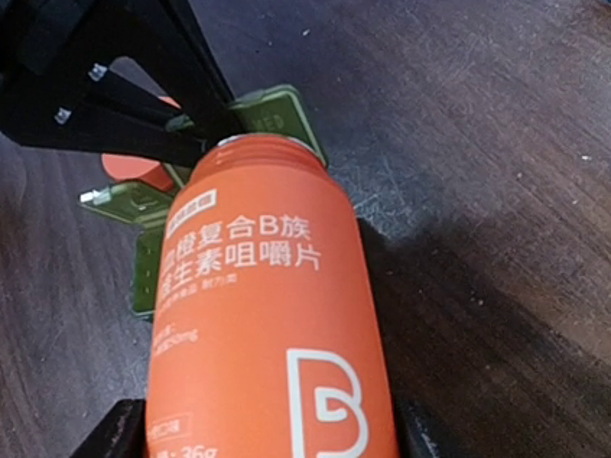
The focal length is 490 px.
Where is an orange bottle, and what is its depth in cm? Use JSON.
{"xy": [270, 415], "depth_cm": 7.0}
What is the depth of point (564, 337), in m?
0.133
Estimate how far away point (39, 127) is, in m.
0.141
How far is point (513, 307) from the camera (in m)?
0.146
